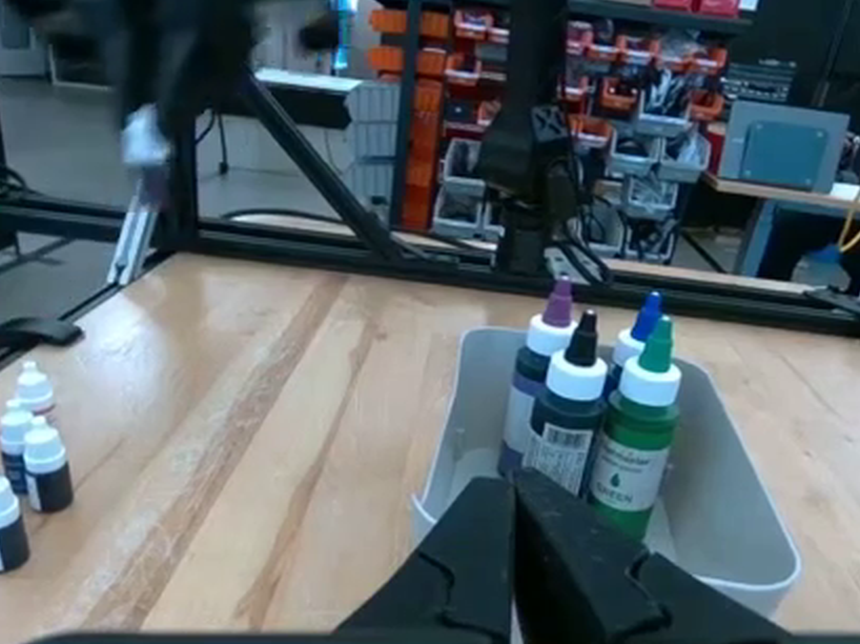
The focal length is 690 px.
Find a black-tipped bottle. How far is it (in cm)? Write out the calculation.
Location: (568, 411)
Opposite edges: (543, 390), (604, 407)
Size in the image = sqrt((604 - 543)**2 + (407 - 390)**2) = 63 px
True size ~ 3.1 cm
Depth = focal length * true size / size in the image = 690 * 3.1 / 63 = 34.0 cm
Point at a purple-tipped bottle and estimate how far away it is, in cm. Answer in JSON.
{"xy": [554, 323], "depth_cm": 35.7}
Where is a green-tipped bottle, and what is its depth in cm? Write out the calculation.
Location: (633, 443)
Opposite edges: (606, 416), (674, 433)
Size in the image = sqrt((674 - 606)**2 + (433 - 416)**2) = 70 px
True size ~ 3.3 cm
Depth = focal length * true size / size in the image = 690 * 3.3 / 70 = 32.5 cm
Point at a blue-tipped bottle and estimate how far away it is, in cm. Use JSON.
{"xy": [633, 337], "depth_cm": 36.0}
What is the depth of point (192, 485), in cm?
36.7
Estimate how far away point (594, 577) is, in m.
0.07
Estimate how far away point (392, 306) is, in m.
0.63
